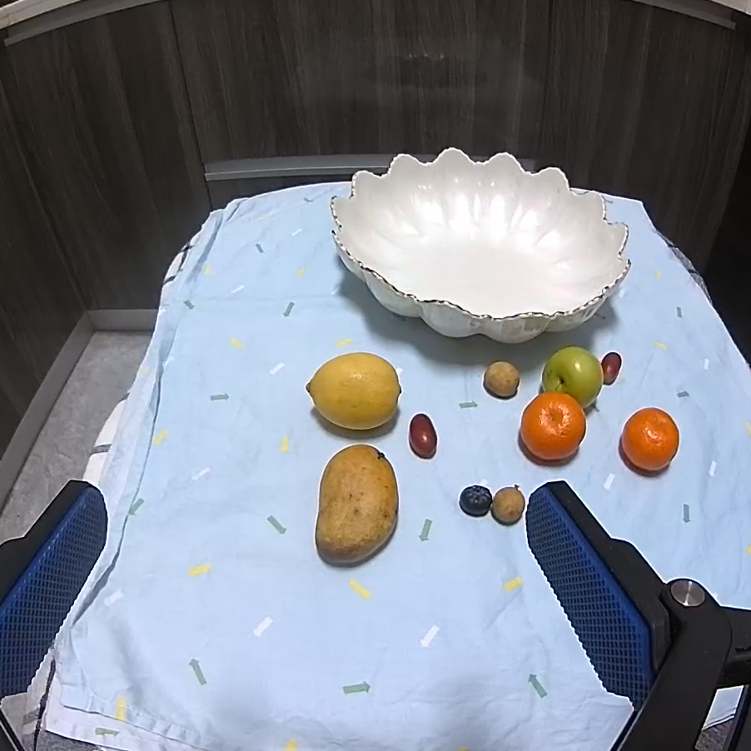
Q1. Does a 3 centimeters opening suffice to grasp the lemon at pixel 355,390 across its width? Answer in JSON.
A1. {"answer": false}

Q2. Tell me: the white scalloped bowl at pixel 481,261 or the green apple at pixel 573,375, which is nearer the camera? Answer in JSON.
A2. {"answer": "green apple"}

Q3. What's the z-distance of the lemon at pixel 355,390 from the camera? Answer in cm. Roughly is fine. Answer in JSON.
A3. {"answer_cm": 34}

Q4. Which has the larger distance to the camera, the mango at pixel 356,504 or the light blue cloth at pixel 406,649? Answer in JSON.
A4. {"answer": "mango"}

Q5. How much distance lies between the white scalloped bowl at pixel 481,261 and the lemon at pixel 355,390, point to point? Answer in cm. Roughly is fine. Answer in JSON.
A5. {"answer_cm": 24}

